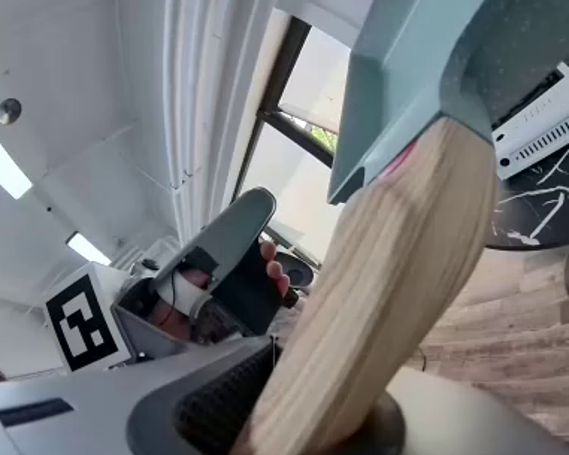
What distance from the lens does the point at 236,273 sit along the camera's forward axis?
7.13 inches

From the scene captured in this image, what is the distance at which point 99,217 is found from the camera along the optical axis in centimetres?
285.1

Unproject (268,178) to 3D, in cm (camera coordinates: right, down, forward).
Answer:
(-19.5, -58.9, 264.9)

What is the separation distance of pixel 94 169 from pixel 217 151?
1645 mm

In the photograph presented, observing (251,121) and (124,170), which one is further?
(124,170)

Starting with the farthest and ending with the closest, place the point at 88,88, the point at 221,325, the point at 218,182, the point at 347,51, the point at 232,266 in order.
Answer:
the point at 218,182, the point at 88,88, the point at 347,51, the point at 221,325, the point at 232,266

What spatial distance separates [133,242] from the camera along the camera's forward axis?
3.935m

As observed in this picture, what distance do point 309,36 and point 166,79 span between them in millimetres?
1027

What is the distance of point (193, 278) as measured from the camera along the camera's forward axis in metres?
0.137

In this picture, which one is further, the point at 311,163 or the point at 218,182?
the point at 218,182

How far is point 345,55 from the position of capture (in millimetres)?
1354

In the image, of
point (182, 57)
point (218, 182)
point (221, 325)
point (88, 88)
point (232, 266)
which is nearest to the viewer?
point (232, 266)

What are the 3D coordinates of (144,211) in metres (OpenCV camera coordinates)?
(-2.712, -0.328, 3.945)

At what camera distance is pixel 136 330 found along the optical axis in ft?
0.380

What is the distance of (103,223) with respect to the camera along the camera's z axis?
9.927 feet

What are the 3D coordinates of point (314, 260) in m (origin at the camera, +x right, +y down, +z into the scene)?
(0.476, 0.522, 3.545)

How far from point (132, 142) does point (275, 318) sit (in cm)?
335.4

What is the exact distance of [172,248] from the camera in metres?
4.259

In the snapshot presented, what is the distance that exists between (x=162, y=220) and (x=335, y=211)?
3528mm

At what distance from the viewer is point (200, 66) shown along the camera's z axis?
3.790 ft

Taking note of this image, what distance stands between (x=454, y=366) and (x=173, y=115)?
7.030 feet

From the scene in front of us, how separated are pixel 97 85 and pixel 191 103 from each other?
1284 mm

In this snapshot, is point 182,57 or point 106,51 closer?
point 182,57
